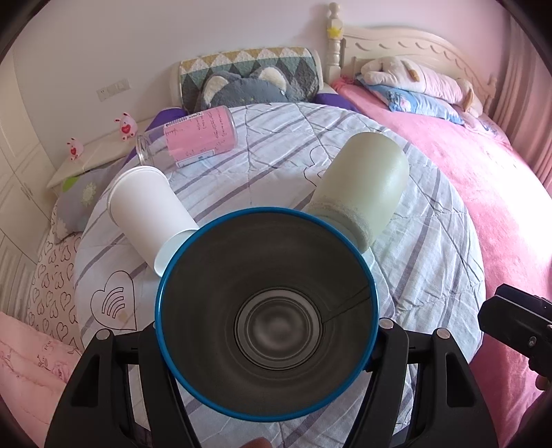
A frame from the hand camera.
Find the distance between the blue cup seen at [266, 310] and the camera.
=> Somewhere near 116 mm.
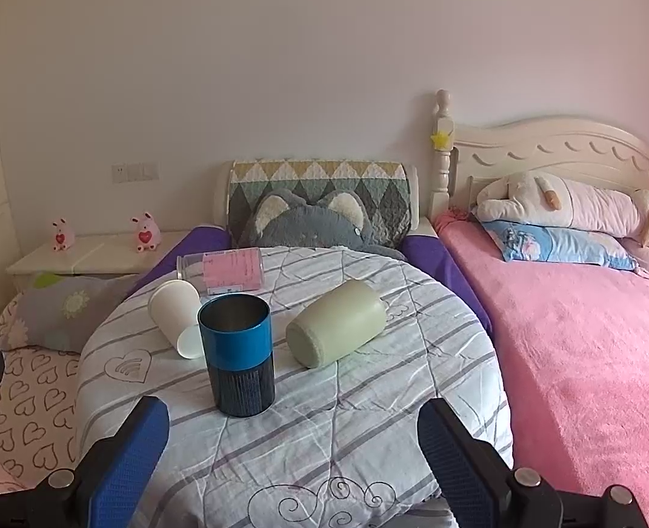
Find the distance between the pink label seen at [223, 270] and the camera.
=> Somewhere near 563 mm.
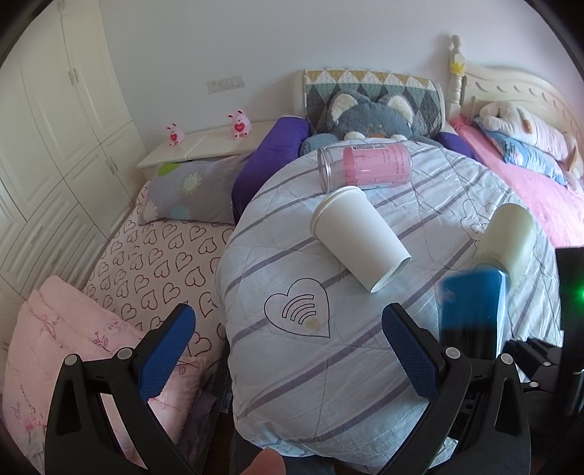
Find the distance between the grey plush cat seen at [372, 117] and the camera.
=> Somewhere near 779 mm.
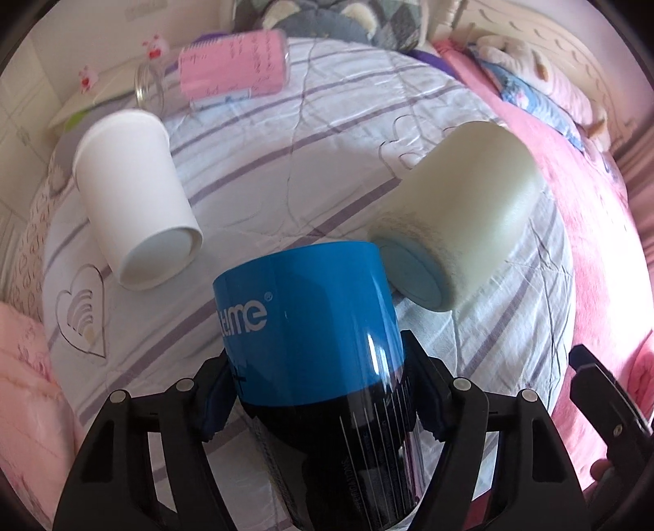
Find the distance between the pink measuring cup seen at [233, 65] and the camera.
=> Somewhere near 145 mm.
